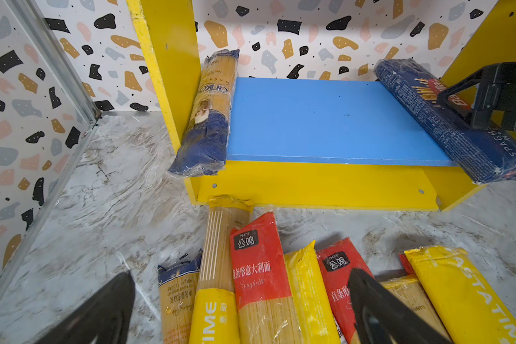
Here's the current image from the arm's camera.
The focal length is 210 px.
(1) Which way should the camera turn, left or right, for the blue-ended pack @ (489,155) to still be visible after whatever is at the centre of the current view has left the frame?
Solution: Right.
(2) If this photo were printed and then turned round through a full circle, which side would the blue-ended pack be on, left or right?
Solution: Right.
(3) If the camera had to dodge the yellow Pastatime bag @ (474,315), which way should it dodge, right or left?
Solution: Left.
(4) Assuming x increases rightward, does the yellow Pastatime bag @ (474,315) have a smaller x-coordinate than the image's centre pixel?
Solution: No.
